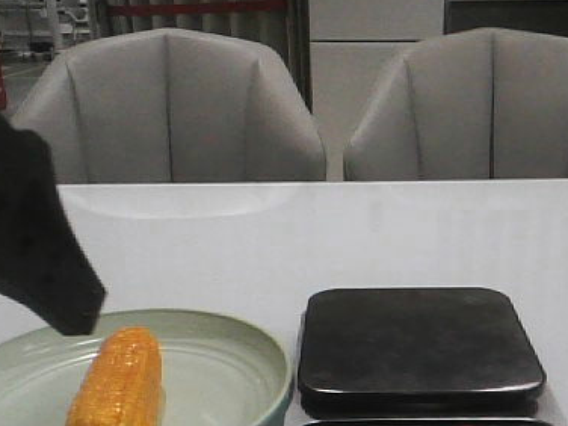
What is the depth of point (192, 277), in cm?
66.1
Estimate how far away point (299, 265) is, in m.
0.696
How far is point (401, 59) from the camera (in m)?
1.219
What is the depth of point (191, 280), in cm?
65.6
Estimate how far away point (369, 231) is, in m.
0.781
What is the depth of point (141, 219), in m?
0.828
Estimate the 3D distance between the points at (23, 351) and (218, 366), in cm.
12.2
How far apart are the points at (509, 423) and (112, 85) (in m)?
1.021
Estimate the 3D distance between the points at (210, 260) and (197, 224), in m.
0.123
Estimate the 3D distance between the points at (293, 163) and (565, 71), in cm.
46.5
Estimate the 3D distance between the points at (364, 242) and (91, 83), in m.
0.671
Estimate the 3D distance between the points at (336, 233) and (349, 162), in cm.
37.1
